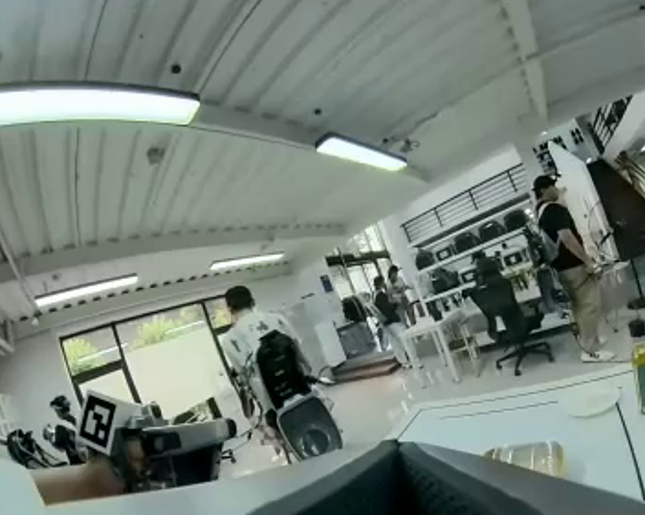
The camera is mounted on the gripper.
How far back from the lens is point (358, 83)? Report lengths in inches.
about 91.6 inches

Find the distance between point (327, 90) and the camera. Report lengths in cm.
about 233.0 centimetres

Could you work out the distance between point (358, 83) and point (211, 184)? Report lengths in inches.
about 70.9 inches

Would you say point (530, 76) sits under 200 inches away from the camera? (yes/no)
yes

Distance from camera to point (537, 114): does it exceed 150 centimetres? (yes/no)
yes

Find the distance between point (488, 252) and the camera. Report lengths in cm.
about 355.1 centimetres

